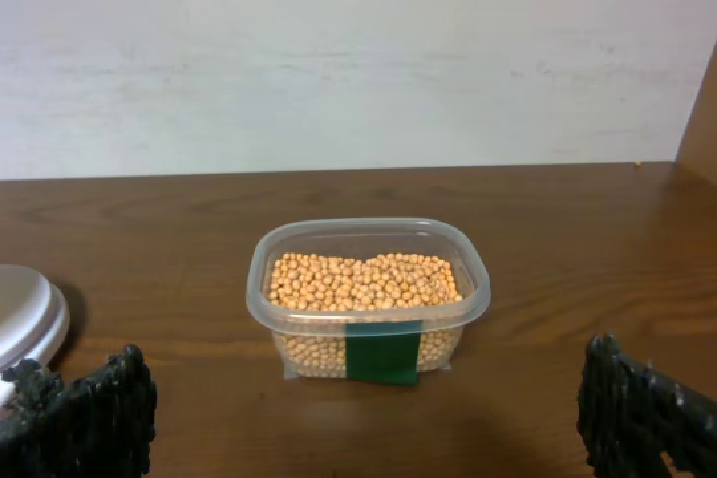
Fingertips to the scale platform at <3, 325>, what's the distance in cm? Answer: 32.0 centimeters
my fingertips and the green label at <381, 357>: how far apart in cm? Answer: 18.8 centimeters
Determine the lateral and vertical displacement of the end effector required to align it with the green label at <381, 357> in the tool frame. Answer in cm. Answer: right 1.5 centimeters, down 11.5 centimeters
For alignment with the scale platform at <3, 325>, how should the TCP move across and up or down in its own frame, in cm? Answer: left 24.8 centimeters, down 10.9 centimeters
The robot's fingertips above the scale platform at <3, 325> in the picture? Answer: no
